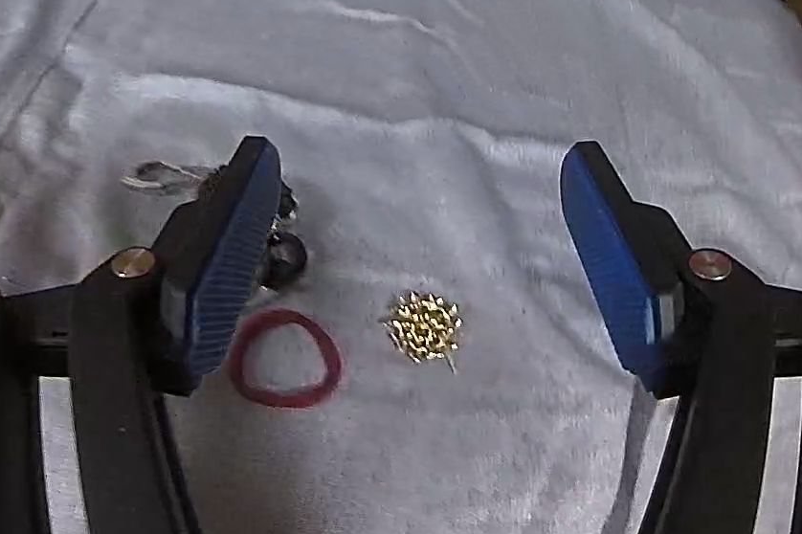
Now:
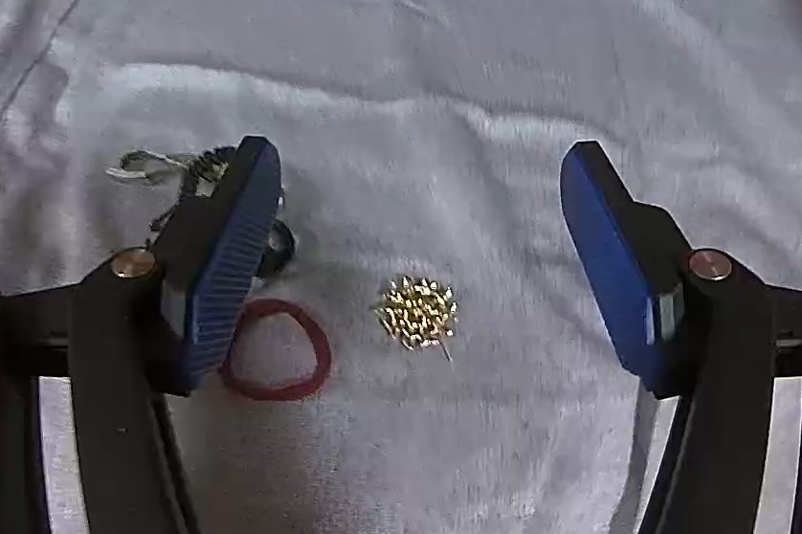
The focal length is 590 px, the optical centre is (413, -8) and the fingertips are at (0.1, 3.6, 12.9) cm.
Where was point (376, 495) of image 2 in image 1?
[381, 498]
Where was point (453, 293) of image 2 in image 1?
[458, 309]
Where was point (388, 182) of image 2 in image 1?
[397, 200]
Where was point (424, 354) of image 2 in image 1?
[429, 366]
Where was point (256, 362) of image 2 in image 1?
[267, 369]
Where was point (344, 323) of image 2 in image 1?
[353, 335]
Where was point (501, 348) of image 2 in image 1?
[502, 362]
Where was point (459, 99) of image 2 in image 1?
[466, 122]
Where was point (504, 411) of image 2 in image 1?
[505, 421]
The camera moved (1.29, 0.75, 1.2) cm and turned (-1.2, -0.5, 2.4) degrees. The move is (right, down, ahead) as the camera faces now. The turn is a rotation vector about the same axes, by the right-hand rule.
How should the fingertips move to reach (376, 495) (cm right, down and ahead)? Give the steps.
In image 1: (381, 498)
Lens distortion: too large to triangulate
Depth ≈ 18.3 cm
Right of the camera ≈ -1.6 cm
Down from the camera ≈ 21.5 cm
From the fingertips = (right, down, depth) - fingertips = (-1.6, 21.5, 18.3) - (0.1, 3.6, 12.9) = (-1.7, 17.9, 5.4) cm
Would closing now pinch that exact spot? no
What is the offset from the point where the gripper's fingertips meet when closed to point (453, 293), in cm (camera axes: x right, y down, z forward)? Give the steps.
In image 1: (458, 309)
Lens distortion: too large to triangulate
Depth ≈ 26.9 cm
Right of the camera ≈ 2.0 cm
Down from the camera ≈ 15.2 cm
From the fingertips = (right, down, depth) - fingertips = (2.0, 15.2, 26.9) - (0.1, 3.6, 12.9) = (1.9, 11.6, 14.0) cm
Would closing now pinch that exact spot? no
